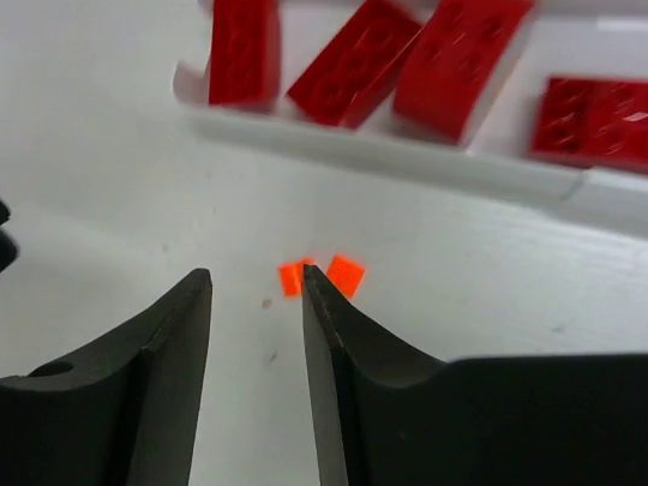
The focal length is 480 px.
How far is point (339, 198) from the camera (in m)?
0.235
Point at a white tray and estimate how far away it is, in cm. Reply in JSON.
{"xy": [594, 29], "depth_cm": 19.6}
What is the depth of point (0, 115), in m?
0.344
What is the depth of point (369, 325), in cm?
9.6
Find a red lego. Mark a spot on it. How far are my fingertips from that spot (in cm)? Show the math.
Where the fingertips would meet: at (255, 277), depth ≈ 14.9 cm
Red lego: at (346, 83), depth ≈ 21.8 cm
Forward = object depth − fingertip depth = 21.8 − 14.9 = 6.9 cm
Right of the fingertips ≈ 3.9 cm
Down from the fingertips ≈ -8.0 cm
Distance = √(forward² + right² + down²) = √(6.9² + 3.9² + (-8.0)²) = 11.3 cm
